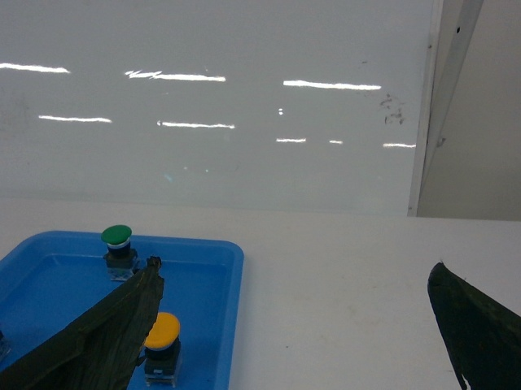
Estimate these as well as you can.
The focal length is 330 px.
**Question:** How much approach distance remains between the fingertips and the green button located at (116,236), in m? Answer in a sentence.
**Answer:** In the pointing direction, the distance still to close between the jaws and the green button located at (116,236) is 0.264 meters.

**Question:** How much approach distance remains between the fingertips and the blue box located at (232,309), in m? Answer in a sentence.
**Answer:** In the pointing direction, the distance still to close between the jaws and the blue box located at (232,309) is 0.196 meters.

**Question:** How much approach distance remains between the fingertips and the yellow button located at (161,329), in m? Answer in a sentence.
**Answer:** In the pointing direction, the distance still to close between the jaws and the yellow button located at (161,329) is 0.127 meters.

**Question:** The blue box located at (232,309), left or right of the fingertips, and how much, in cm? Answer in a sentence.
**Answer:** The horizontal offset in the image from the tool tip to the blue box located at (232,309) is 5.2 centimeters to the left.

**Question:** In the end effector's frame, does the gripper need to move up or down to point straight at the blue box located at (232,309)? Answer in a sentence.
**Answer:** For pointing at the blue box located at (232,309), the required vertical shift in the end effector's frame is down.

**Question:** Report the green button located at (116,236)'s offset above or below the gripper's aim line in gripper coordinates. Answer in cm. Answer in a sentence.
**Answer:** For the arm to point straight at the green button located at (116,236), its up/down shift in the tool frame is 17.7 centimeters down.

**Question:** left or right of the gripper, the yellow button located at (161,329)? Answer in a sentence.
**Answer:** In this image, the yellow button located at (161,329) sits on the gripper's left.

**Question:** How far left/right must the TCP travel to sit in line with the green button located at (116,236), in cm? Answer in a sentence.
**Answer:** The left-right offset of the green button located at (116,236) with respect to the end effector is 20.5 centimeters to the left.

